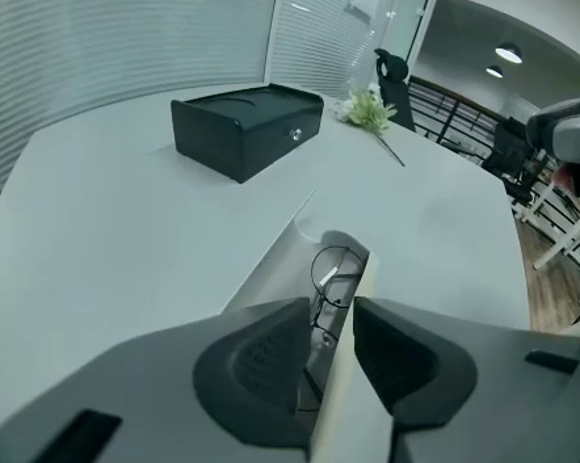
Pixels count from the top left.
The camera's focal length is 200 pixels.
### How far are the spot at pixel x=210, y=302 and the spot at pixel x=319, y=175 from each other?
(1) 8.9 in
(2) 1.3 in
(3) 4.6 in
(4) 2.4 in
1

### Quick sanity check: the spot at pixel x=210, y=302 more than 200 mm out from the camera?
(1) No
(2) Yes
1

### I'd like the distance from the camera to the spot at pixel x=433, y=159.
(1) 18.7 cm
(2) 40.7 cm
2

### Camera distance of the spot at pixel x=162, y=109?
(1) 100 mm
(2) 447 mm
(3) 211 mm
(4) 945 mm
2

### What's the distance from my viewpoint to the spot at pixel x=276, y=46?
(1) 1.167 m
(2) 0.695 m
2

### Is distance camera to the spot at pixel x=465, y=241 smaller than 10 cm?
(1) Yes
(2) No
2

